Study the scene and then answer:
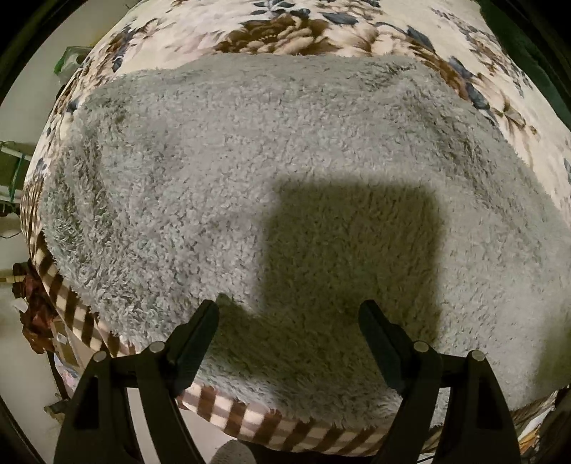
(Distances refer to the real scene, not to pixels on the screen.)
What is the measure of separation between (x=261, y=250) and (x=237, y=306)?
3.8cm

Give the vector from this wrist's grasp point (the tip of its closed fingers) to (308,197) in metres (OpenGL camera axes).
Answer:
(0.013, 0.062, -0.001)

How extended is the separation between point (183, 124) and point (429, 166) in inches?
7.42

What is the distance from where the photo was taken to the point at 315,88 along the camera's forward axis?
0.128 meters

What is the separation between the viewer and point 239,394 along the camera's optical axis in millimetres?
117

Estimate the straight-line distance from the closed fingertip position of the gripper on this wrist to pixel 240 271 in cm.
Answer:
3.3

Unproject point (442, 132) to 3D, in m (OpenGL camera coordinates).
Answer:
(0.107, 0.075, -0.108)

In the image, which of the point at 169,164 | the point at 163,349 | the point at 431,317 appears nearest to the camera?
the point at 163,349

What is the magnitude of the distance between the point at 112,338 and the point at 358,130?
0.291 meters

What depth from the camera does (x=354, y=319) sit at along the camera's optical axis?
0.396ft

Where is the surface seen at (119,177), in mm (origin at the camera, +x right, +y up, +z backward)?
(-144, 55, -140)

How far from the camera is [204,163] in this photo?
0.455 feet

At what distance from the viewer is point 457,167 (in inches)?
4.54

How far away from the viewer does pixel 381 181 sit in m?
0.127

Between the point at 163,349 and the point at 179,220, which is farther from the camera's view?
the point at 179,220

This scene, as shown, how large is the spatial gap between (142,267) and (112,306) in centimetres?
4.0

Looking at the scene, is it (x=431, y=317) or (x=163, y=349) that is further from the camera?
(x=431, y=317)

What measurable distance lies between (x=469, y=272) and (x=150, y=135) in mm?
277

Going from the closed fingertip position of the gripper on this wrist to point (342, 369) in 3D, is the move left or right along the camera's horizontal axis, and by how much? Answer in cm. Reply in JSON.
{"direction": "right", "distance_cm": 3.4}

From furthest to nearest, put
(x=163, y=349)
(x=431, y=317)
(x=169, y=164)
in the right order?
1. (x=169, y=164)
2. (x=431, y=317)
3. (x=163, y=349)

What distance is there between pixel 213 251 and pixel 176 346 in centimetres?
7.3

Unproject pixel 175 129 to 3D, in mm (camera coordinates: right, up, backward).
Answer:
(-90, 91, -141)

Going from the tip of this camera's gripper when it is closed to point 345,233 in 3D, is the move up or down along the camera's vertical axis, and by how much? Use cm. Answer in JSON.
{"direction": "up", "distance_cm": 4.0}

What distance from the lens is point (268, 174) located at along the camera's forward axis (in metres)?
0.135

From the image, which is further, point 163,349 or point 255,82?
point 255,82

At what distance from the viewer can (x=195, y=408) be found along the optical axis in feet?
0.484

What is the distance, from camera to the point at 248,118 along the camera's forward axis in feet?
0.445
